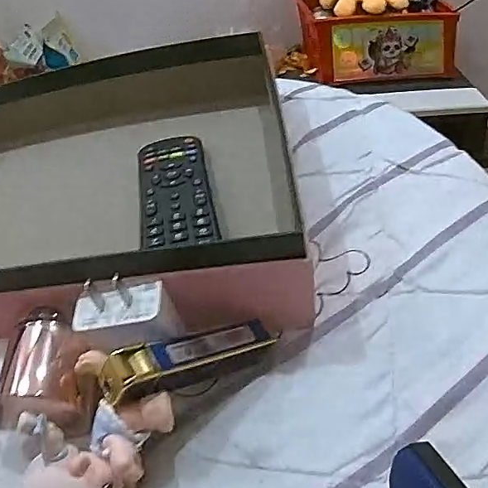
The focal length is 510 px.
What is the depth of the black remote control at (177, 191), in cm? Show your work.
True span ≈ 4.3 cm
Endpoints: (140, 196), (212, 187)
Span in the image = √((212 - 140)² + (196 - 187)²) = 73 px
Distance = focal length × true span / span in the image = 510 × 4.3 / 73 = 30.0 cm
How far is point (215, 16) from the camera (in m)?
1.078
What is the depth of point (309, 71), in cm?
103.2
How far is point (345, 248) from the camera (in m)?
0.266
